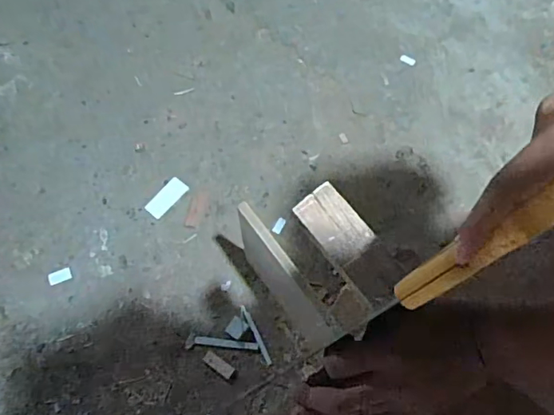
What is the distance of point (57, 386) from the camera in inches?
43.78

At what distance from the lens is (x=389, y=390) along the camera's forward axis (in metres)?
0.38

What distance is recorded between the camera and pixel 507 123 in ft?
4.39

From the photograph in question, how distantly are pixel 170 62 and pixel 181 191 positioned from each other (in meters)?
0.38

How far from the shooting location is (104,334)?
1.15 metres

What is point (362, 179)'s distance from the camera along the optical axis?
4.287ft

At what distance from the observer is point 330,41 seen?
1421 mm

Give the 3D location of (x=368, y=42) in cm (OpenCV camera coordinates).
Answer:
(25.4, -45.8, 142.2)

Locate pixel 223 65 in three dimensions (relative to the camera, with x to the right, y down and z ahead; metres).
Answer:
(-0.146, -0.385, 1.383)

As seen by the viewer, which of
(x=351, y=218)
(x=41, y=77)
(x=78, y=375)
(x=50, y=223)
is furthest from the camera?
(x=41, y=77)

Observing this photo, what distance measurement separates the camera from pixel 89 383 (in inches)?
43.84

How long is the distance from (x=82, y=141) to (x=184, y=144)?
0.26m

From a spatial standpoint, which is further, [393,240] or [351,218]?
[393,240]

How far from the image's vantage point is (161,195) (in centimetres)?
125.5

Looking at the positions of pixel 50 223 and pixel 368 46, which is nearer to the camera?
pixel 50 223

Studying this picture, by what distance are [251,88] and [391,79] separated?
0.38 metres

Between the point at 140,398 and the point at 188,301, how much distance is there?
22.9 centimetres

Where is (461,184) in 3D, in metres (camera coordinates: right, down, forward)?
(0.460, -0.057, 1.273)

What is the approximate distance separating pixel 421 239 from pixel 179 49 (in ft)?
2.67

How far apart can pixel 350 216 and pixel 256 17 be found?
1.13 metres

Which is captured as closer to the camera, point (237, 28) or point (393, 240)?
point (393, 240)

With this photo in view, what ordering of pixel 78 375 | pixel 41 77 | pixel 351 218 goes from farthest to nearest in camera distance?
1. pixel 41 77
2. pixel 78 375
3. pixel 351 218

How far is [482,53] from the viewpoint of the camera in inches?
55.30
